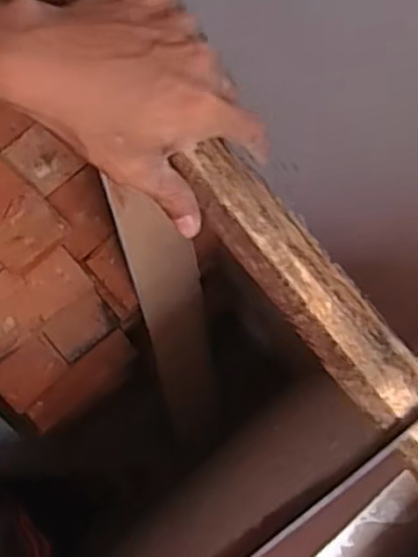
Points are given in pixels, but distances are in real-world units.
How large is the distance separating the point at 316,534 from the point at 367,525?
32 mm

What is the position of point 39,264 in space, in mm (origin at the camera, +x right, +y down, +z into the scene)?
(-245, -21, 970)

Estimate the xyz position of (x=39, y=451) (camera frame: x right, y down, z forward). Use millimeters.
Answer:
(-292, 297, 1160)

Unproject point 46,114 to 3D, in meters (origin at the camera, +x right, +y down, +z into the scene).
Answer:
(-0.075, -0.075, 0.311)

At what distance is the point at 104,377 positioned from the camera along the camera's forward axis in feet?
3.446

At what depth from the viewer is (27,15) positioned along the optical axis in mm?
302

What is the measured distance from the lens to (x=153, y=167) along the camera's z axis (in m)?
0.351

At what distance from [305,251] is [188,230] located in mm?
67

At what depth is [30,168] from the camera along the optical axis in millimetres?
1002

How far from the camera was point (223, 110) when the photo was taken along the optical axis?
13.27 inches

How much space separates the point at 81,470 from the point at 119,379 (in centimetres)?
19.6

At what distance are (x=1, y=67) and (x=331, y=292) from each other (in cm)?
18.7

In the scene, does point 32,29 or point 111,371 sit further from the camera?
point 111,371

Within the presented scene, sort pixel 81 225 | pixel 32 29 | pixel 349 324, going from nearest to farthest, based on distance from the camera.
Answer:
pixel 32 29
pixel 349 324
pixel 81 225

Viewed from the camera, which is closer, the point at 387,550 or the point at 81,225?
the point at 387,550

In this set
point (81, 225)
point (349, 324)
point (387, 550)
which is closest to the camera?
point (349, 324)

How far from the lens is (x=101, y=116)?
31.5cm

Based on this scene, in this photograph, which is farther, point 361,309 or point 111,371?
point 111,371

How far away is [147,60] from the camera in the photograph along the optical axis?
315 millimetres

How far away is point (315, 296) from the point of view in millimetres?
341

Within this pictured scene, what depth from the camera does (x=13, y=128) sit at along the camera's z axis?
3.282 ft

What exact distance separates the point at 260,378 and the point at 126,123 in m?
0.937
